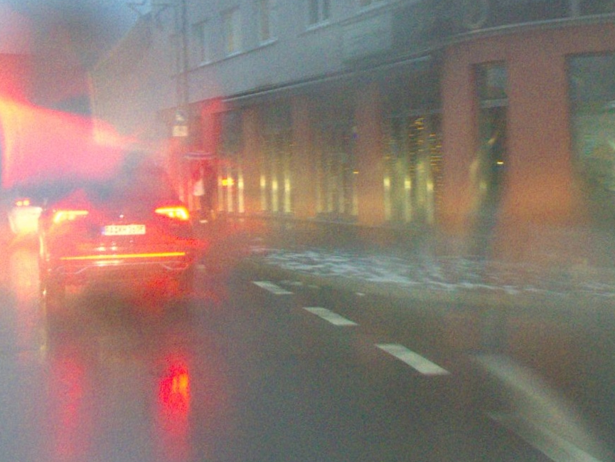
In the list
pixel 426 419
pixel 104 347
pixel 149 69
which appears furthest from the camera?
pixel 149 69

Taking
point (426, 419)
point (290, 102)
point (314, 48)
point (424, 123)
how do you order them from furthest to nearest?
point (290, 102)
point (314, 48)
point (424, 123)
point (426, 419)

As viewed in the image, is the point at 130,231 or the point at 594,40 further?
the point at 594,40

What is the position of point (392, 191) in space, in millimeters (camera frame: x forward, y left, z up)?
(23982, -1771, 799)

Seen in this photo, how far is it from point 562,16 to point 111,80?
33622 mm

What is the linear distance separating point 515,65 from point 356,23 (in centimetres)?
615

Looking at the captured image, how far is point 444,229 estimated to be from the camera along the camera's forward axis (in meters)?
21.3

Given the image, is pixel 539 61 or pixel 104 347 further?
pixel 539 61

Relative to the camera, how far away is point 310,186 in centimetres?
2781

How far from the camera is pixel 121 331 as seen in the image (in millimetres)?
13150

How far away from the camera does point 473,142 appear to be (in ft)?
66.2

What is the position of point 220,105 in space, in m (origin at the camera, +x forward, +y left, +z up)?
(34.58, 2.65, 3.63)

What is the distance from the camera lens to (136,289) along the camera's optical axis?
1312cm

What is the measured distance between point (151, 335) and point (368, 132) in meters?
12.1

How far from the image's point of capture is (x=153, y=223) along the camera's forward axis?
13265 mm

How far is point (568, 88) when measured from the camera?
18.5 meters

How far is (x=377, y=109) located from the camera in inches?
938

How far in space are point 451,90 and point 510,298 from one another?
765 cm

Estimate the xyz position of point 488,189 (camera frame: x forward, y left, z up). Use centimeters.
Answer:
(2029, -321, 70)

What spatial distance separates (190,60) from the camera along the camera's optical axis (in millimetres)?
37009

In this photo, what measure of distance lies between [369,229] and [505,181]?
18.1ft

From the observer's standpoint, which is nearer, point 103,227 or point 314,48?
point 103,227

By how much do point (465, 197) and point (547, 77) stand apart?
113 inches
